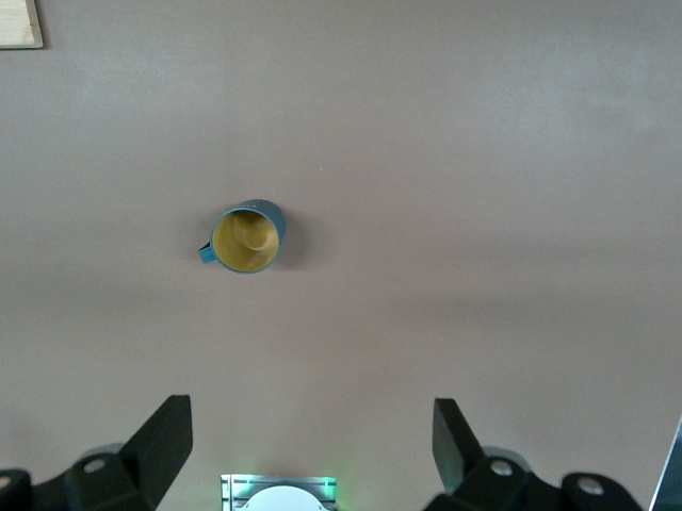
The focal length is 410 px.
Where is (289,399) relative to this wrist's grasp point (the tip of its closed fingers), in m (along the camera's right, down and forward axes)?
(-0.077, 0.171, 0.501)

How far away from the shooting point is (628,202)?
58.7cm

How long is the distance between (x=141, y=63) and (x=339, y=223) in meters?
0.33

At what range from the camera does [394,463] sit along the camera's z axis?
2.317 feet

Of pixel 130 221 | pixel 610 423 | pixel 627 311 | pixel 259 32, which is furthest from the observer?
pixel 610 423

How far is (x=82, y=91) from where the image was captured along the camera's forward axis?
0.53 meters

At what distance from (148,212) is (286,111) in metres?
0.24

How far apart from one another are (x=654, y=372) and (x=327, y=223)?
587mm

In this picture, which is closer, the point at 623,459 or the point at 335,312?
the point at 335,312

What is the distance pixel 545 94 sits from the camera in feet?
1.78

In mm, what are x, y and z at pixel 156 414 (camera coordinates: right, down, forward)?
(-61, 51, 132)

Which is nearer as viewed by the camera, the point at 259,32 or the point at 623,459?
the point at 259,32

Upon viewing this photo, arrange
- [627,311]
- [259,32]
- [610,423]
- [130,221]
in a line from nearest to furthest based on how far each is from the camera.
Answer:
[259,32], [130,221], [627,311], [610,423]

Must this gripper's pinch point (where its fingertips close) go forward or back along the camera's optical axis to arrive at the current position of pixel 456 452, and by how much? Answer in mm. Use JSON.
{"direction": "back", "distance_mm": 47}

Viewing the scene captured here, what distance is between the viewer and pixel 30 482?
107 mm

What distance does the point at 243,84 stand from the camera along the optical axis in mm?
530

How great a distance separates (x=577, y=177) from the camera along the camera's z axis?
57.5 centimetres

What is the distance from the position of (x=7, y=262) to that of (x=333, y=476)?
60.9 centimetres

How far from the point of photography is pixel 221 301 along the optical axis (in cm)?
61.5

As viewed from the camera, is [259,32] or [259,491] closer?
[259,32]

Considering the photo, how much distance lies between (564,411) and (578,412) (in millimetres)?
24

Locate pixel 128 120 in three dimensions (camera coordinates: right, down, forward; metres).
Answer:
(-0.283, -0.180, 0.539)

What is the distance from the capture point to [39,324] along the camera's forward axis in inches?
24.27

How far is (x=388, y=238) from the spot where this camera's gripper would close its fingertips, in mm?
445

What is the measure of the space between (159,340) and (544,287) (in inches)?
23.28

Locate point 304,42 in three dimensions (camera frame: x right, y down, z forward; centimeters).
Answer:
(-5.0, -27.2, 51.7)

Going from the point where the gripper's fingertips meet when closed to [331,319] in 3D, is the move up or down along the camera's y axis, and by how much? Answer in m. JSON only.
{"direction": "down", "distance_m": 0.036}
